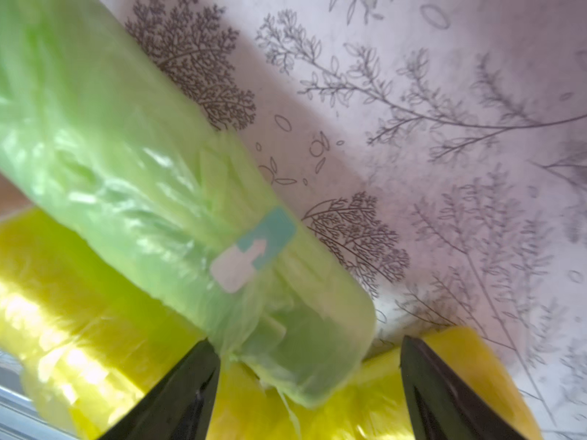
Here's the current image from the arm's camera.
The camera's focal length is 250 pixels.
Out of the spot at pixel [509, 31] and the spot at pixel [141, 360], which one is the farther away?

the spot at pixel [141, 360]

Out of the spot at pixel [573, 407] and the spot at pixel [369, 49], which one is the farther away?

the spot at pixel [573, 407]

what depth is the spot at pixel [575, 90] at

8.7 centimetres

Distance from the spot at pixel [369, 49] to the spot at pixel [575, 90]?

7.9 centimetres

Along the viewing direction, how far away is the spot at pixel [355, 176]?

10.7 centimetres

